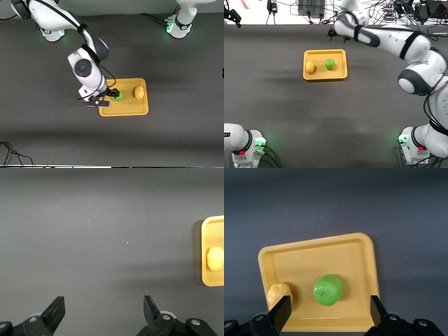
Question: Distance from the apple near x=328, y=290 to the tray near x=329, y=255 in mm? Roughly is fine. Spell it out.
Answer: Ninety-eight millimetres.

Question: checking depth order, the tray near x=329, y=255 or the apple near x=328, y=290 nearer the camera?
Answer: The apple.

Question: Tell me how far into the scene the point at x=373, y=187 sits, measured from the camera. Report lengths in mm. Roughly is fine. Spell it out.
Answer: Three hundred thirty-eight millimetres.

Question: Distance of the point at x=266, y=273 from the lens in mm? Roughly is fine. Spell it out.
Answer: Three hundred ninety-nine millimetres.

